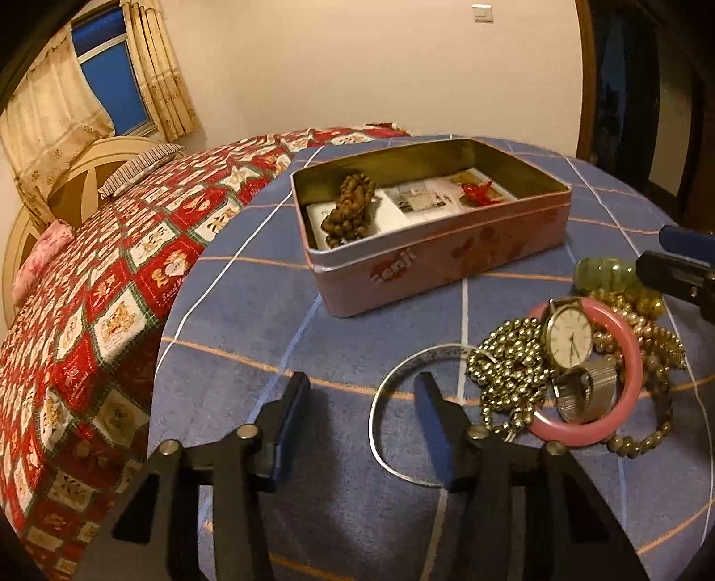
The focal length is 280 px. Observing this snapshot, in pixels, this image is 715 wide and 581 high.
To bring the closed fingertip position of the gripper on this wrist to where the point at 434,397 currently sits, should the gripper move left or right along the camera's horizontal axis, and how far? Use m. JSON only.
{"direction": "right", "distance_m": 0.027}

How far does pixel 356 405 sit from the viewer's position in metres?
0.122

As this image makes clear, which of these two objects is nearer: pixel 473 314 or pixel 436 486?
pixel 436 486

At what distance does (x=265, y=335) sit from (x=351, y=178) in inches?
6.67

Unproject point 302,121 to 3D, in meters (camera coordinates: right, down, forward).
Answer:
(-0.403, -1.289, 1.557)

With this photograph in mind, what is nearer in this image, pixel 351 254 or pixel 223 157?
pixel 351 254

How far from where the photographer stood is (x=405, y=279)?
153 millimetres

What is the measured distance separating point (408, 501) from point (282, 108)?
217.1 centimetres

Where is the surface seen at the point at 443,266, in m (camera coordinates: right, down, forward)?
(0.048, -0.024, 0.154)

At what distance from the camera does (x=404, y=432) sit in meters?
0.109

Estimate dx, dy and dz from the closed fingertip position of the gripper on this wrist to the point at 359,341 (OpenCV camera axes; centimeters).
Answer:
(0.0, -1.7, 1.7)

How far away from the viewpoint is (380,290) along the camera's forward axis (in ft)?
0.501

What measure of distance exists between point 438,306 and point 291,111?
6.590ft

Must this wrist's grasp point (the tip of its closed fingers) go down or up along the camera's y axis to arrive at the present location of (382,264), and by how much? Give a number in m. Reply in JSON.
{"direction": "up", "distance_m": 0.057}

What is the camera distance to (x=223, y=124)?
1.718 meters

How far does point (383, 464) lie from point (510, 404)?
0.192 feet

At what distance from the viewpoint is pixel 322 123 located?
4.903 ft

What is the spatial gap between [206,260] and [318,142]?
344 mm

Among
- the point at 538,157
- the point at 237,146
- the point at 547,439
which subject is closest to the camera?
the point at 547,439

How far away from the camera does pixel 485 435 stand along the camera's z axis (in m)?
0.072

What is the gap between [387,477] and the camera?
0.095 meters

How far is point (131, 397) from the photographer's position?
0.227 metres

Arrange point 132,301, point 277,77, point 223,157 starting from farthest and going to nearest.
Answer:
point 277,77 > point 223,157 > point 132,301

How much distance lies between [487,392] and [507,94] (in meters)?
1.353

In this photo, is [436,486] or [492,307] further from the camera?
[492,307]

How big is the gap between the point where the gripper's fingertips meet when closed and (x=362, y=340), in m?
0.025

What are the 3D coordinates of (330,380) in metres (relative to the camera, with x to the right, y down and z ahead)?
(-0.015, 0.036, 0.133)
